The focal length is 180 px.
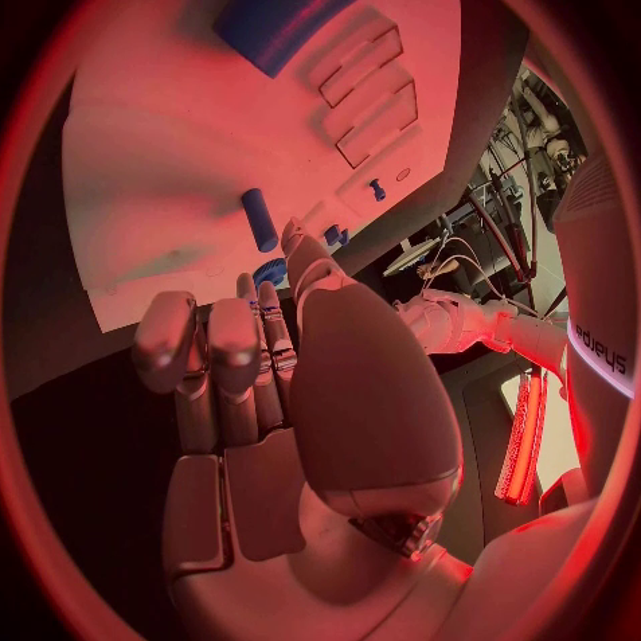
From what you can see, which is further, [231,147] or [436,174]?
[436,174]

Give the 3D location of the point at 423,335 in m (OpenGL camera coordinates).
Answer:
(0.187, -0.021, -0.295)

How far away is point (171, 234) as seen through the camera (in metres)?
0.109

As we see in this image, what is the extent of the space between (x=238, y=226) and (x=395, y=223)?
397mm

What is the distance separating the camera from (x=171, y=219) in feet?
0.323

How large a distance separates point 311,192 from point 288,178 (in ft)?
0.122

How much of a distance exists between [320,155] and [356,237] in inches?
10.18

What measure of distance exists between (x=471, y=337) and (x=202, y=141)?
491 millimetres

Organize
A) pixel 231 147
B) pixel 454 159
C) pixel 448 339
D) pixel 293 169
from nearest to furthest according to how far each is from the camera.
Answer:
pixel 231 147, pixel 293 169, pixel 454 159, pixel 448 339

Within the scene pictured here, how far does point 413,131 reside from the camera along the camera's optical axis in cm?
13.1

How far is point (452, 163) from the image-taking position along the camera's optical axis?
0.225 metres

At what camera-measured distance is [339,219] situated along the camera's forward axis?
0.241 meters

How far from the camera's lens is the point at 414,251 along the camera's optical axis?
58.01 inches

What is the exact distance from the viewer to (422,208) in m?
0.398

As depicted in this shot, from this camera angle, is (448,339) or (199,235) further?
(448,339)

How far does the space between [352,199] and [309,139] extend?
0.362 feet

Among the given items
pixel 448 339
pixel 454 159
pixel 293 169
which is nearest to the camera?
pixel 293 169

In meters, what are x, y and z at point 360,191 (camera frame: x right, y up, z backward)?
(0.050, 0.126, -0.196)

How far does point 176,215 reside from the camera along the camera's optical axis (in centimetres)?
9.9

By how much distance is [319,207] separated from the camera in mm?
196

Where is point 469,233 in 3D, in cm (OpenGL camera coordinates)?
(125.6, 58.3, -114.7)

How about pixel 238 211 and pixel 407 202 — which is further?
pixel 407 202

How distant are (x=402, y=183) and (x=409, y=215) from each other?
0.217 meters
